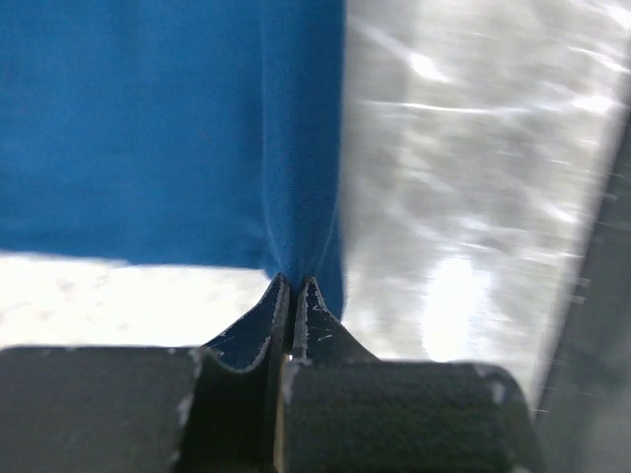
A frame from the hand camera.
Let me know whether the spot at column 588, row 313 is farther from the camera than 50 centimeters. No
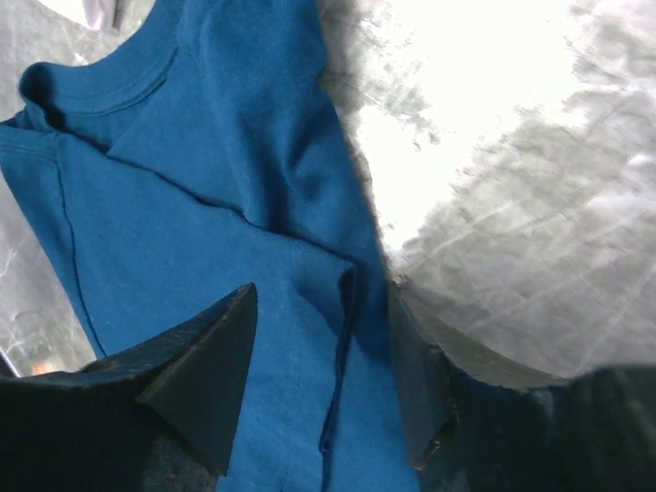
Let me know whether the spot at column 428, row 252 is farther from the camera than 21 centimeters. No
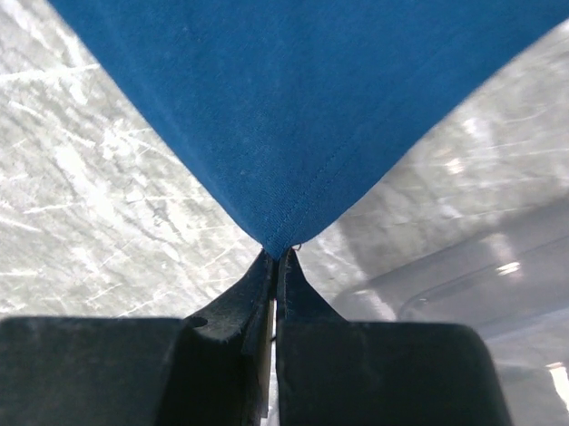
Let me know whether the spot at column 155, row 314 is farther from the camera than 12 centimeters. Yes
